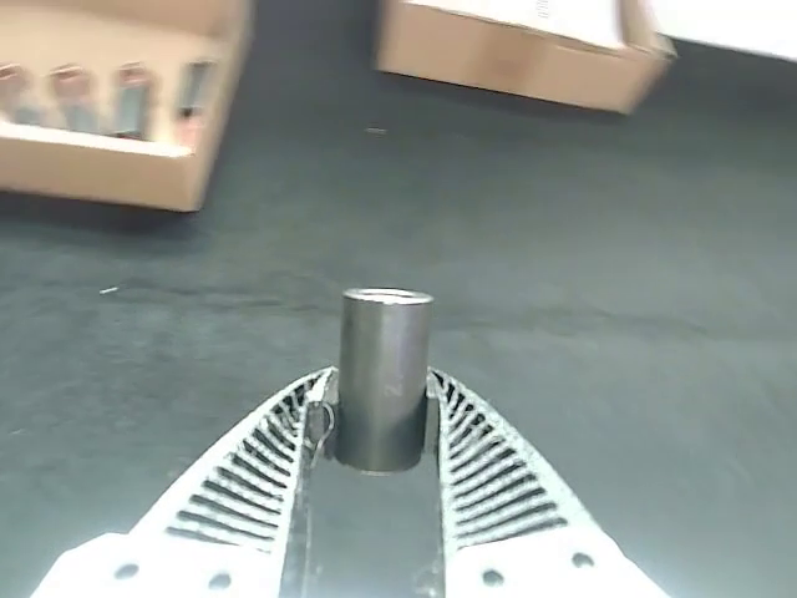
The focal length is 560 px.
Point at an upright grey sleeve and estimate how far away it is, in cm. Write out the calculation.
Position in the image: (384, 366)
Opposite edges: (339, 375), (425, 385)
Span in the image = √((425 − 339)² + (385 − 375)²) = 87 px
Real span ≈ 1.8 cm
Distance from the camera = focal length × real span / span in the image = 560 × 1.8 / 87 = 11.6 cm
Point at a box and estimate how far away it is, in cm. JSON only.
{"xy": [523, 56], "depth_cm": 38.3}
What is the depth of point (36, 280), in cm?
26.2
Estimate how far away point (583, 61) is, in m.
0.388
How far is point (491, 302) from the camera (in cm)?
31.1
